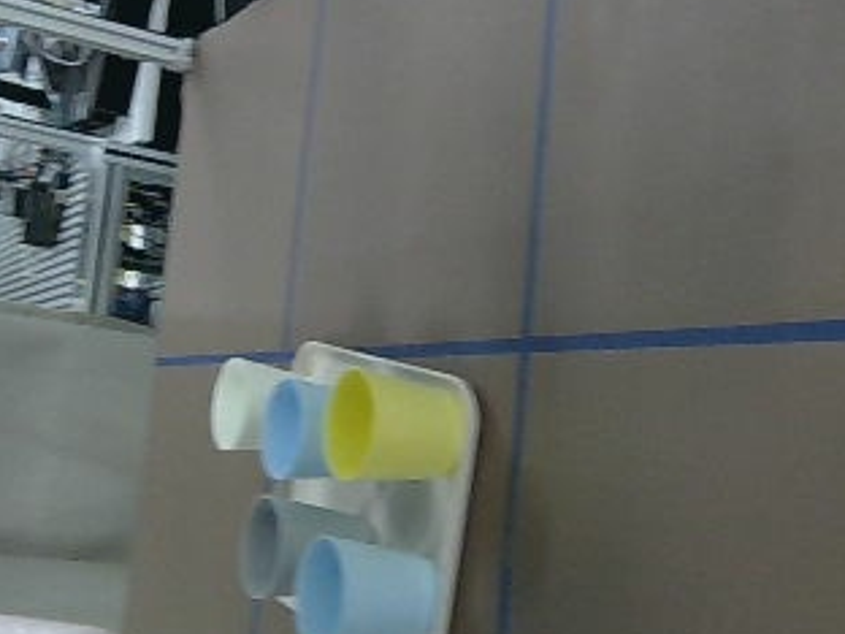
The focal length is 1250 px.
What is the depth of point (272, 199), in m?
1.259
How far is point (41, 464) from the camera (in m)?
1.979
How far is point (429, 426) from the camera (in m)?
0.828
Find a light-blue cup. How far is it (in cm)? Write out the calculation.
Pixel: (366, 594)
Edge pixels: (296, 594), (437, 594)
Apparent size = 437 - 296 = 141 px
Real size ≈ 9.6 cm
Depth = focal length · real size / apparent size = 1250 · 9.6 / 141 = 85.1 cm
